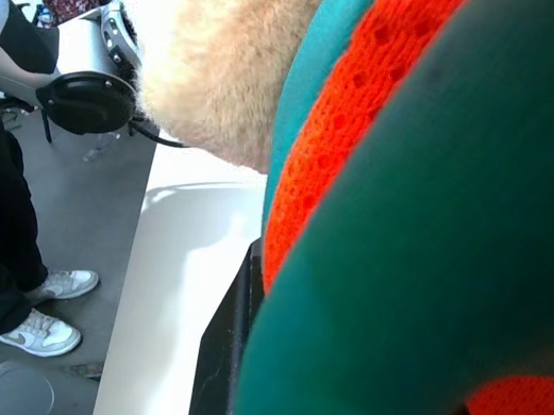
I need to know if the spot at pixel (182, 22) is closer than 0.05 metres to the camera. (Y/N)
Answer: N
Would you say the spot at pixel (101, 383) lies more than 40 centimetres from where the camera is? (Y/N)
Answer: N
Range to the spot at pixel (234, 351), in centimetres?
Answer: 7.3
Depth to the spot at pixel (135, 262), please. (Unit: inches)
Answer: 13.6
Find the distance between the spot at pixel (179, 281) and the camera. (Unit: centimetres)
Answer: 32.9
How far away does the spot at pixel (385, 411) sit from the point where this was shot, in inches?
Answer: 2.6
